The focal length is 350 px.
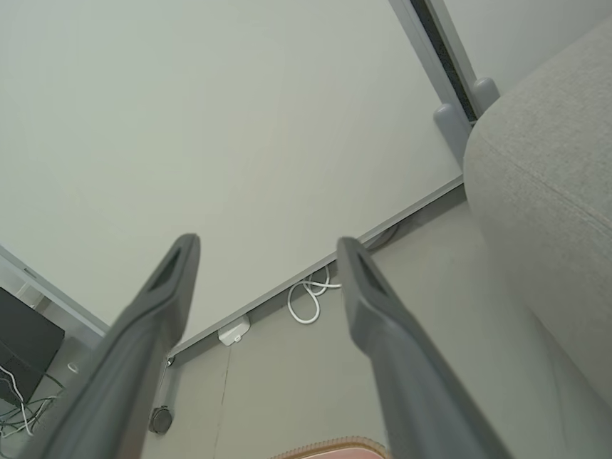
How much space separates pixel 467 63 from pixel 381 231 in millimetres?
376

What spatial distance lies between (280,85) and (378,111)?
19.7 centimetres

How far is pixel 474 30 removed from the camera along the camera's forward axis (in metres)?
0.636

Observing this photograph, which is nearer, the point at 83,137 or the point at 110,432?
the point at 110,432

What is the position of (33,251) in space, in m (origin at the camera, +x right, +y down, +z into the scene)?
(-0.650, 0.054, 0.767)

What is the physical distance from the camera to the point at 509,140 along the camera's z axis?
35.7 centimetres

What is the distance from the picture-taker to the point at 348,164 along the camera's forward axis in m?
0.741

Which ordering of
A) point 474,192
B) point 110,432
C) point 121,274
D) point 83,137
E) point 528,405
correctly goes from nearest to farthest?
point 110,432 < point 474,192 < point 528,405 < point 83,137 < point 121,274

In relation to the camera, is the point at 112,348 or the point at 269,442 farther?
the point at 269,442

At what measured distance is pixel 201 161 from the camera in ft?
2.300

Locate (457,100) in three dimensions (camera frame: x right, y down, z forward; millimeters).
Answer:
(292, -250, 703)

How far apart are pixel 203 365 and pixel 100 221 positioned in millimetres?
502

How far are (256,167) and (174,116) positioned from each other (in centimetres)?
18.7

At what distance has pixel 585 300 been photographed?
10.49 inches

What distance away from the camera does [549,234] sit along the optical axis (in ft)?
0.954

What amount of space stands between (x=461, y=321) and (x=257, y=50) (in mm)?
597

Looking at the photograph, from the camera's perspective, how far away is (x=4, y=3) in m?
0.517

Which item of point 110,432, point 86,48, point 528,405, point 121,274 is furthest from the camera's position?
point 121,274

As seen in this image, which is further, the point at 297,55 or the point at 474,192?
the point at 297,55

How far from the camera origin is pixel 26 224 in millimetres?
728

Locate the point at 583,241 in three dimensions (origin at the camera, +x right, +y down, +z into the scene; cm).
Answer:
(19.4, 0.8, 25.7)

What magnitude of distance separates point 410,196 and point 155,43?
1.944 feet

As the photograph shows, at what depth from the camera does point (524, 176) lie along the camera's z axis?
325 mm
